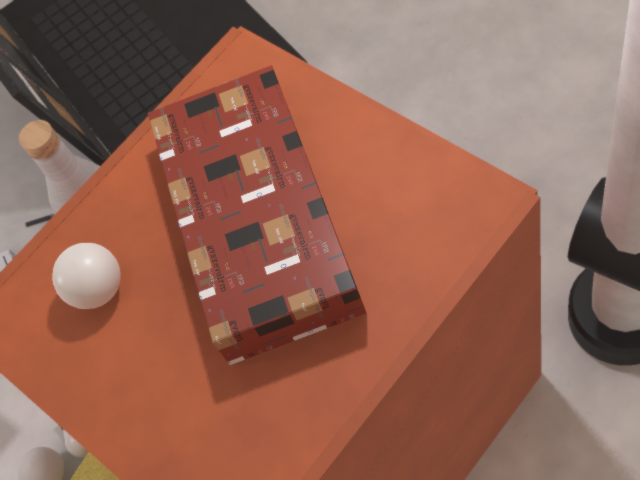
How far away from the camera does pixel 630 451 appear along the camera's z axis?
0.861 metres

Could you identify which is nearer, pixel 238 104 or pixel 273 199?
pixel 273 199

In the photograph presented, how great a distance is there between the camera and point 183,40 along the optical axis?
1169 mm

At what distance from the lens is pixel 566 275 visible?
949mm

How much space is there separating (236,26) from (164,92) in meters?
0.117

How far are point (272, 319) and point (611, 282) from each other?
0.346 meters

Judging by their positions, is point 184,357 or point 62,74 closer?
point 184,357

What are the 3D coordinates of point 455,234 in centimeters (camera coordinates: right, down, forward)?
(8.6, -0.3, 62.8)

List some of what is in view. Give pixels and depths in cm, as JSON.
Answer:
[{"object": "laptop", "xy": [111, 59], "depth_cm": 117.6}, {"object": "ball", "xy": [86, 275], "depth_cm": 62.1}]

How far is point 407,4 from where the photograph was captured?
1.143 meters

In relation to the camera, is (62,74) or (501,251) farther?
(62,74)

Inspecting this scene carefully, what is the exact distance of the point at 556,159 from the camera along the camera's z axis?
1010 mm

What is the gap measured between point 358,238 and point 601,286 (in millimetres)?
285

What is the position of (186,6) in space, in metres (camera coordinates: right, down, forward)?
(-0.160, -0.280, 1.193)

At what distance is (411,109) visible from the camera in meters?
1.074

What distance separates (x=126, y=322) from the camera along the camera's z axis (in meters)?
0.645

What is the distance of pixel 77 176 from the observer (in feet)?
2.955

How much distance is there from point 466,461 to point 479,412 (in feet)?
0.242
